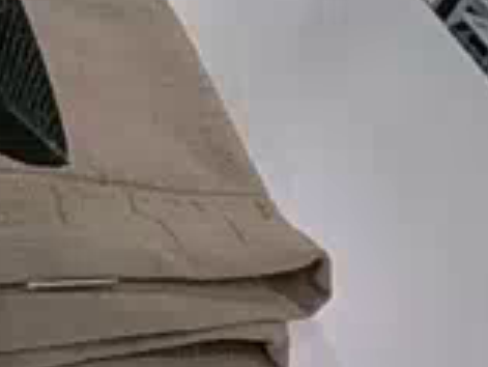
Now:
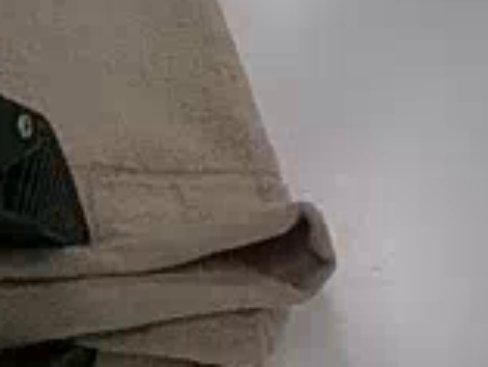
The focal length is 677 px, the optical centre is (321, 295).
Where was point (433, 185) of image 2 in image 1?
[369, 219]
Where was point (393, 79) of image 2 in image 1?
[328, 135]
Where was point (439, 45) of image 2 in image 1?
[359, 111]
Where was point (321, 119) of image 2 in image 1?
[281, 163]
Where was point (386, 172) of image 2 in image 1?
[334, 207]
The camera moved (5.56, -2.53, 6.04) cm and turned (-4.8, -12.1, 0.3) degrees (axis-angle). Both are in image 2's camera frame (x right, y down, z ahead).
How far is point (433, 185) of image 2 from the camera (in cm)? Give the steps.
In image 1: (369, 219)
Lens distortion: small
Corrected for the turn = (369, 219) rotated by (4.8, 12.1, -0.3) degrees = (518, 156)
Shift in x = 518 − 433 = 85 px
Pixels from centre = 518 − 321 = 197 px
Depth = (focal length × move right − pixels from centre × move ahead) / shift = (677 × 5.56 − 197 × 6.04) / 85 = (3764.12 − 1189.88) / 85 = 2574.24 / 85 = 30.3 cm
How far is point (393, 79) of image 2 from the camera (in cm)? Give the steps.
In image 1: (328, 135)
Lens distortion: small
Corrected for the turn = (328, 135) rotated by (4.8, 12.1, -0.3) degrees = (474, 68)
Shift in x = 474 − 393 = 81 px
Pixels from centre = 474 − 321 = 153 px
Depth = (focal length × move right − pixels from centre × move ahead) / shift = (677 × 5.56 − 153 × 6.04) / 81 = (3764.12 − 924.12) / 81 = 2840 / 81 = 35.1 cm
